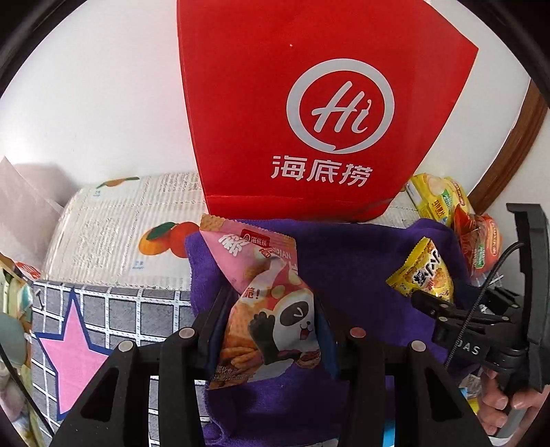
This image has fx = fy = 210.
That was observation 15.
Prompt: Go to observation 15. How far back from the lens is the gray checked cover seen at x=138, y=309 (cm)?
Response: 17.7 centimeters

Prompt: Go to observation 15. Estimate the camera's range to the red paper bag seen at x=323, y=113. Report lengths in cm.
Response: 13.0 centimeters

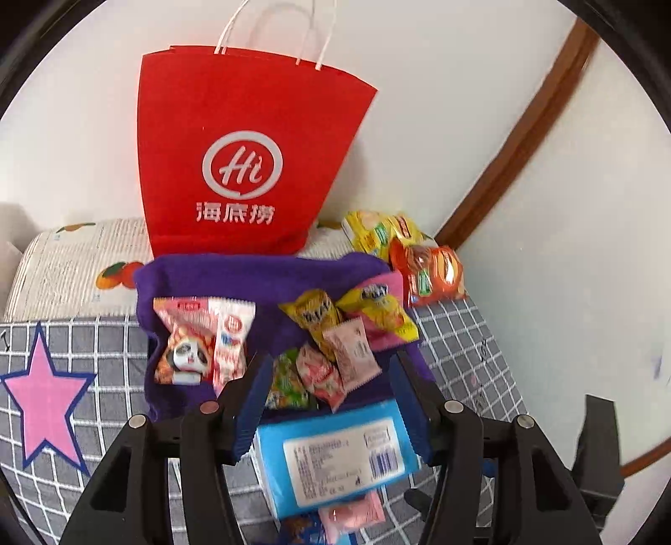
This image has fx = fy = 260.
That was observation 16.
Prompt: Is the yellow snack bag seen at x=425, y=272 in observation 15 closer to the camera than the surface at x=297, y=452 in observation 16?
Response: yep

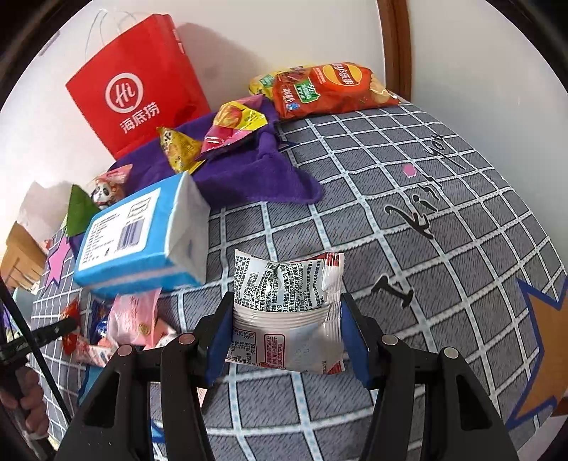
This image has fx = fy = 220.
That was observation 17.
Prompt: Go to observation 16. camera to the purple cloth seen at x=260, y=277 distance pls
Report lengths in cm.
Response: 33.1 centimeters

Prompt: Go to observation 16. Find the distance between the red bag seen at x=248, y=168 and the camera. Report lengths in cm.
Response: 23.4 centimeters

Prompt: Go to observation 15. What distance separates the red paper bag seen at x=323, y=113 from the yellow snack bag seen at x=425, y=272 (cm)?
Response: 16.8 centimeters

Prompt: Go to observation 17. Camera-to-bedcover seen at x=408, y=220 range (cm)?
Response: 16.3 centimeters

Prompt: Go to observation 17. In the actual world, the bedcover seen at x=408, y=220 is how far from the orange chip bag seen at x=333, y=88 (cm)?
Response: 23.7 centimeters

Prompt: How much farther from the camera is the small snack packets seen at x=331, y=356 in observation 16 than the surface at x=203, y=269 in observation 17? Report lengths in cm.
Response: 12.9 centimeters

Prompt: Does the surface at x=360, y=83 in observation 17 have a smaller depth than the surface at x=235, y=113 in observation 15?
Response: nope

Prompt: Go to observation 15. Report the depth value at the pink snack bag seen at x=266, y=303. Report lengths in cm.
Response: 8.9 centimeters

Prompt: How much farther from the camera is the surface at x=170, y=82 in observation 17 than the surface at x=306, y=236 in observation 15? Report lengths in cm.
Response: 4.6 centimeters

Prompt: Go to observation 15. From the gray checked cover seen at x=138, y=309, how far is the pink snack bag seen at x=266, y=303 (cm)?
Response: 16.7 centimeters

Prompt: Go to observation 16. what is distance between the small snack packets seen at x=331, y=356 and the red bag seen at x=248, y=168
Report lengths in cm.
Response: 23.3 centimeters

